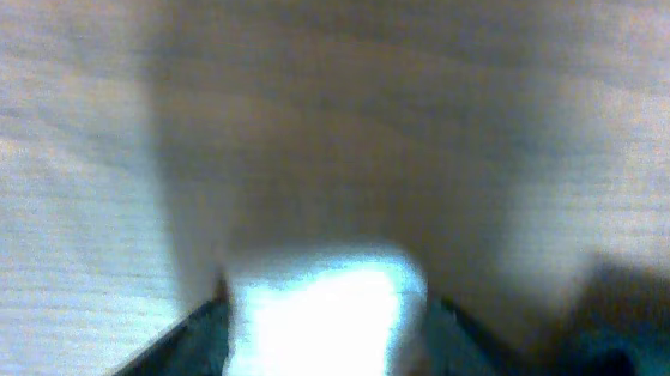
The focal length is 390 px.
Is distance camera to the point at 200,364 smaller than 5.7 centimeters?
No.

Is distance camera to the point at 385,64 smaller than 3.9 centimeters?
No.

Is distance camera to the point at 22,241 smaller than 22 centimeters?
Yes.

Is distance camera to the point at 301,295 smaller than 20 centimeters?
Yes.

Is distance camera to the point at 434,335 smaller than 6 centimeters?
No.

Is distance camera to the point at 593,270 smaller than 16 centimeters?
Yes.

